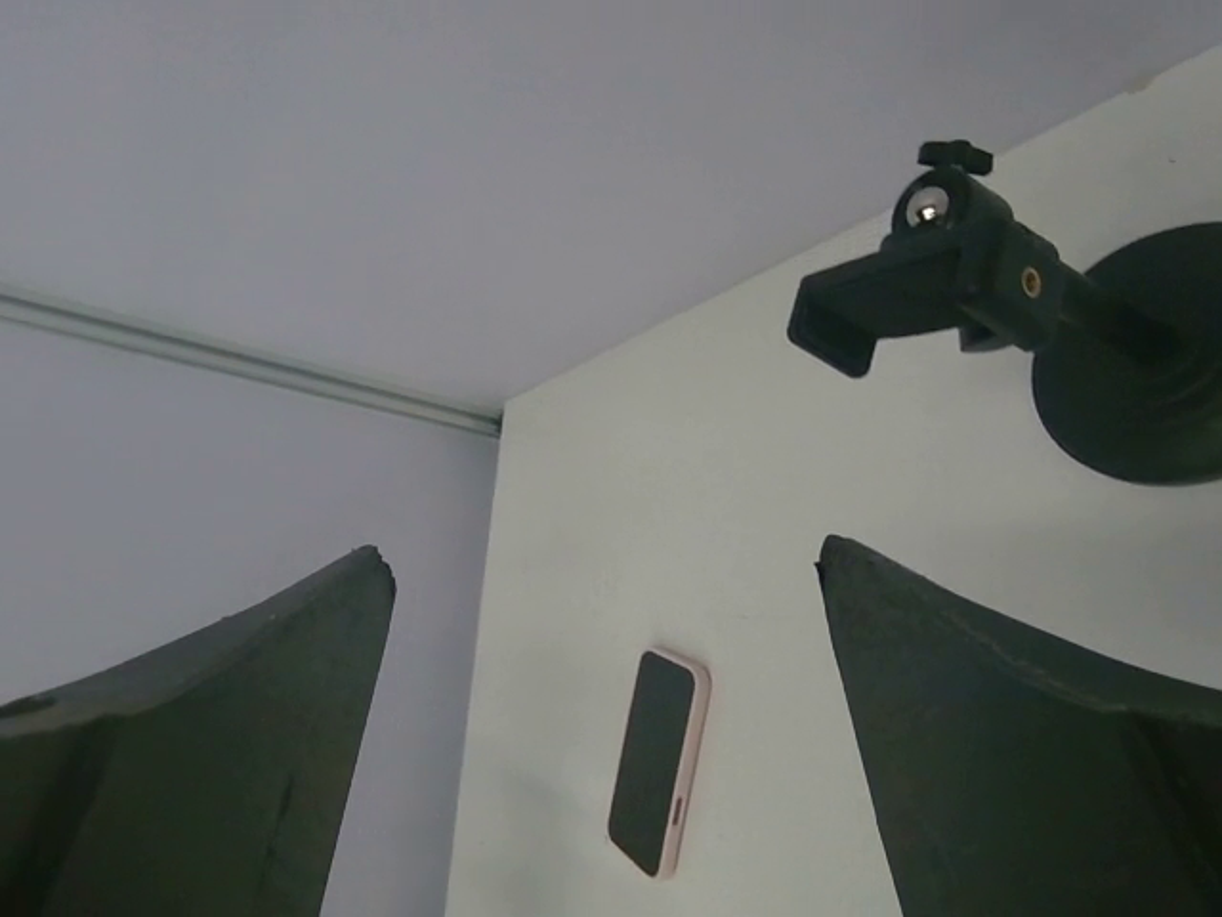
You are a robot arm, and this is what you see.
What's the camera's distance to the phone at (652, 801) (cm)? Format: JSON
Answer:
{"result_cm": 53}
